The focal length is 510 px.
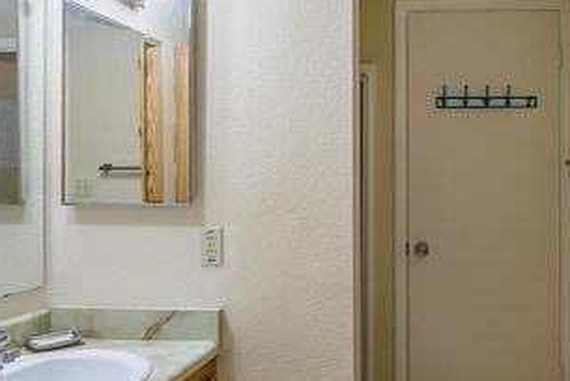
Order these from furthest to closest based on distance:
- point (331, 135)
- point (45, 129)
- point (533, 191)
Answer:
1. point (533, 191)
2. point (45, 129)
3. point (331, 135)

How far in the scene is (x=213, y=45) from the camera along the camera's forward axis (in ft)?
5.47

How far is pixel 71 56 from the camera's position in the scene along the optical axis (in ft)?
5.95

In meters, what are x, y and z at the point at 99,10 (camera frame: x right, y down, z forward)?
(-0.57, -0.58, 1.78)

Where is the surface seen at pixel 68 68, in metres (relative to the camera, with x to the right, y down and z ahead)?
(-0.67, -0.40, 1.82)

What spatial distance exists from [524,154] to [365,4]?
1.11 m

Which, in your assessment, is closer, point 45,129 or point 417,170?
point 45,129

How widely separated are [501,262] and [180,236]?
1552mm

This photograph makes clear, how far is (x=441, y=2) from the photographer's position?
2.42m

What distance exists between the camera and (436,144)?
2.45 meters

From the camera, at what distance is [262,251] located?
1.64 metres

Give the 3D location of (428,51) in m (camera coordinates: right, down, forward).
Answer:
(0.73, -0.70, 2.45)

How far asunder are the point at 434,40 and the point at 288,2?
1138mm

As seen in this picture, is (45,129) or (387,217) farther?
(387,217)

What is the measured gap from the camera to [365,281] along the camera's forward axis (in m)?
2.50

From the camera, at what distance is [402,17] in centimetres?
247

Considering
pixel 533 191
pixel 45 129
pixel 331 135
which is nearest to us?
pixel 331 135

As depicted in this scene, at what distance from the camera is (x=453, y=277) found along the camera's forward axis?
2.45 meters

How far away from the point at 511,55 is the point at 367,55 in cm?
73

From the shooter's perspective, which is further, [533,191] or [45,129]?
[533,191]

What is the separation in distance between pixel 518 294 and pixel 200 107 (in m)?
1.75

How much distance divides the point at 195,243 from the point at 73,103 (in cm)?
60

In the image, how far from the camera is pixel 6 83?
171 cm
